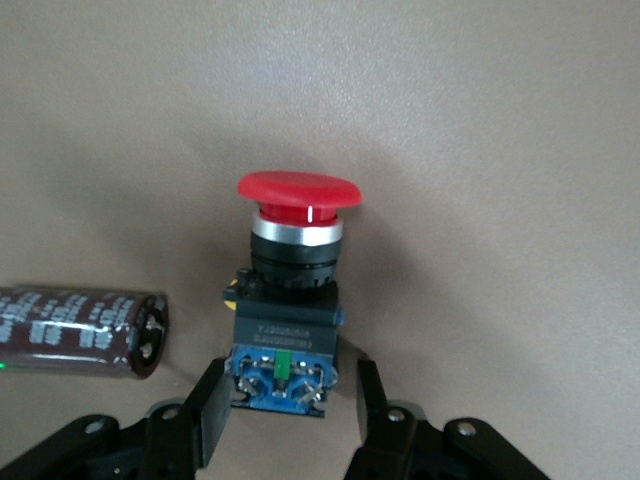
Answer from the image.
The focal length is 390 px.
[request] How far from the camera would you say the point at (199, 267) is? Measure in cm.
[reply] 14.5 cm
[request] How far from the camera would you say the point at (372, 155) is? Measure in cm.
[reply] 13.5 cm
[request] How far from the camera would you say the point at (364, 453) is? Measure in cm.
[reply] 9.2 cm
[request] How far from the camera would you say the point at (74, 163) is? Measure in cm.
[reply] 13.8 cm
